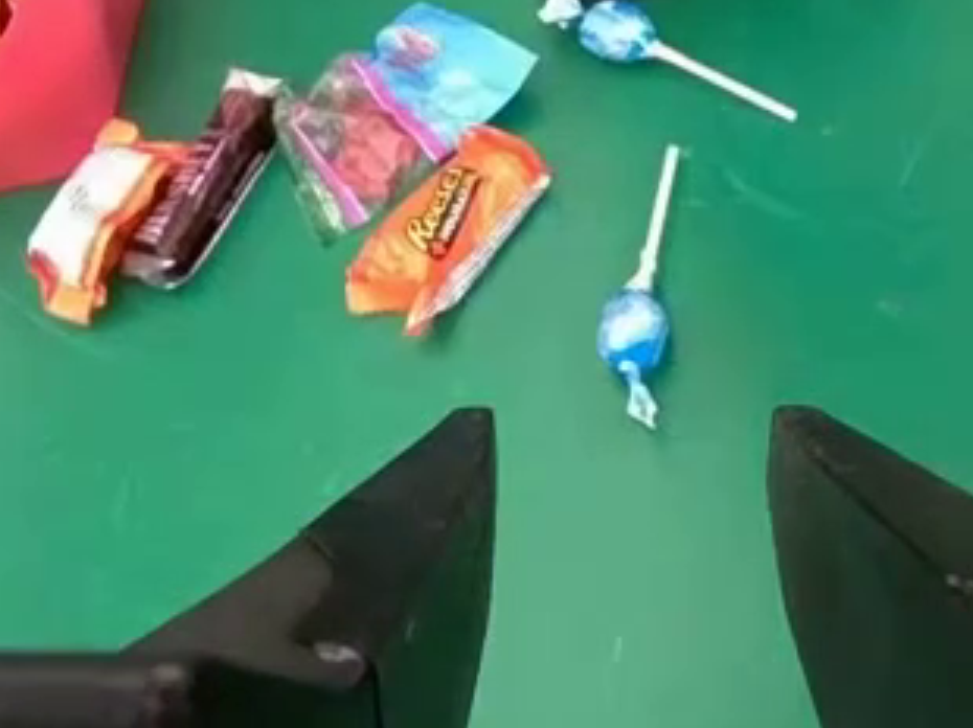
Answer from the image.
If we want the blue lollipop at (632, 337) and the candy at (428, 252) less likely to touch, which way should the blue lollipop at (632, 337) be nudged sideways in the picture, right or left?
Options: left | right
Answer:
right
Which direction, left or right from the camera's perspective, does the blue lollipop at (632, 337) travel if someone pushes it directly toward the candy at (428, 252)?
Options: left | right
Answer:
left
